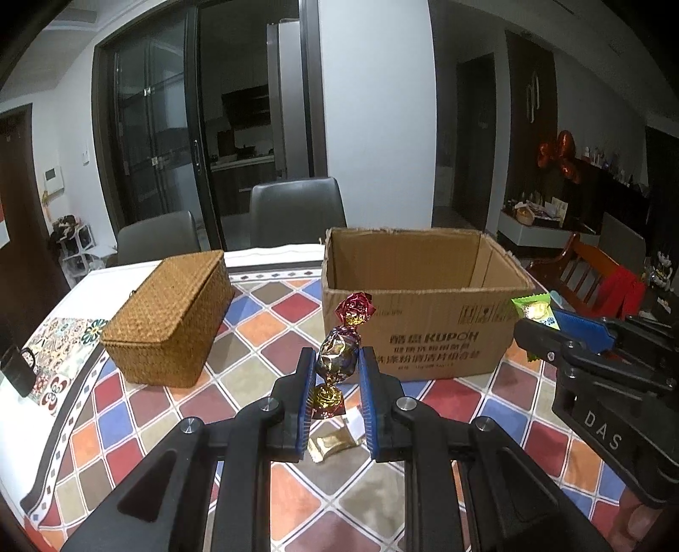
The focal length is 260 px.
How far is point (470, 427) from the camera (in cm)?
6.4
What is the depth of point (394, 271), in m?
0.384
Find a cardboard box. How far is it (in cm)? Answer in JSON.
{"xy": [456, 294], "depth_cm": 22.8}
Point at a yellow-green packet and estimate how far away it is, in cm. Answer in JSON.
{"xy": [534, 307], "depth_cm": 13.1}
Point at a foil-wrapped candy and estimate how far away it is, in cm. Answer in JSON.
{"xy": [338, 355], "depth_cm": 11.2}
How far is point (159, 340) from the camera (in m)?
0.266
